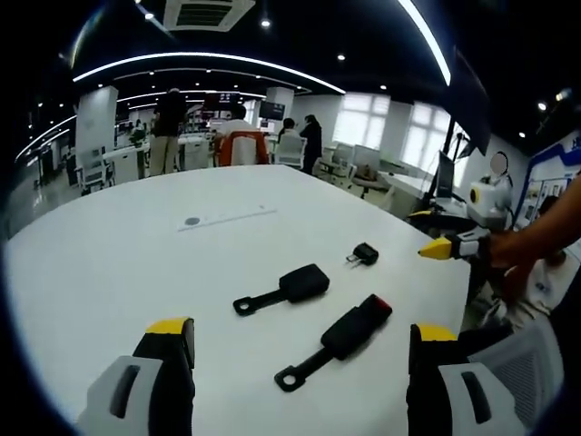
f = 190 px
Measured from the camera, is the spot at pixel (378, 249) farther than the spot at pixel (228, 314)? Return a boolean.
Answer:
True
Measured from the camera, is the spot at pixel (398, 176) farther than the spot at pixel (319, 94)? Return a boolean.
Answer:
False
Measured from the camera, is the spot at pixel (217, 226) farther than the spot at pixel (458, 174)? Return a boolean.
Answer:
False
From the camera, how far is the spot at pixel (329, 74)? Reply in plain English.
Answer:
Its depth is about 3.71m.
